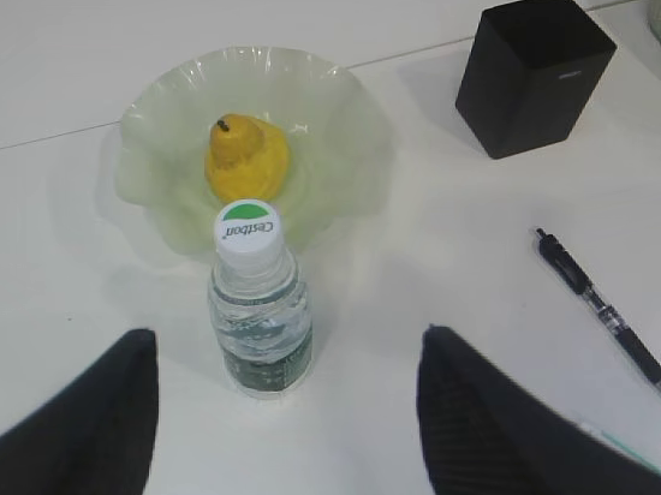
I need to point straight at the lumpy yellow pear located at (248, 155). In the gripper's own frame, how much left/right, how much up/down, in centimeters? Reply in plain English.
It's 2.6 centimeters to the left and 4.5 centimeters down in the gripper's frame.
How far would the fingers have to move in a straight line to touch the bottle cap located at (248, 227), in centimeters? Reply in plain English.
Estimated at 15.1 centimeters.
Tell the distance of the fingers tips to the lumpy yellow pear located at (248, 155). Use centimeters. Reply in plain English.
It's 33.0 centimeters.
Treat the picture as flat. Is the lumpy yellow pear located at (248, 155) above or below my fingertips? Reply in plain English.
In the picture, the lumpy yellow pear located at (248, 155) is above the fingertips.
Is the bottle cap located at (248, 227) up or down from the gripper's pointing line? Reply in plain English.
In the end effector's frame, the vertical direction toward the bottle cap located at (248, 227) is down.
